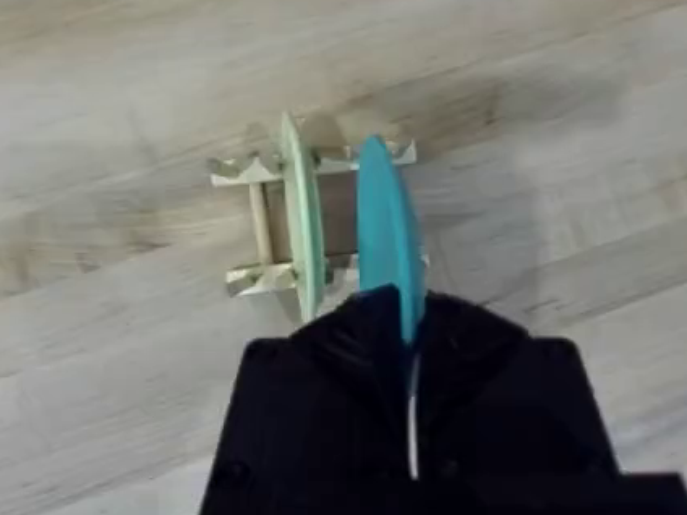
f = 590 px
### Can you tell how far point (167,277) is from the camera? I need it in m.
about 0.388 metres

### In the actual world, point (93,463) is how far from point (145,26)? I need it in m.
about 0.277 metres

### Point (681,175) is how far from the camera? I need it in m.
about 0.384 metres

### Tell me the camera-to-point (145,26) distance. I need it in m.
about 0.379 metres

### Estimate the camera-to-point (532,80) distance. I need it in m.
about 0.381 metres

